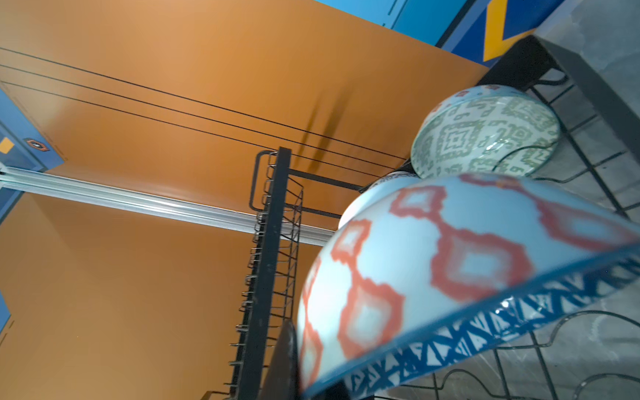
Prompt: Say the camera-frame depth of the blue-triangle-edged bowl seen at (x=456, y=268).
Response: approximately 5.3 centimeters

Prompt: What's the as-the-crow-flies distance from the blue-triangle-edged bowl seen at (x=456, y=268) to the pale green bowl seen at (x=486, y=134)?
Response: approximately 29.4 centimeters

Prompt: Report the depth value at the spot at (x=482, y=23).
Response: approximately 30.9 centimeters

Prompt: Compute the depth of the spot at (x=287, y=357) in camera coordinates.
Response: approximately 7.3 centimeters

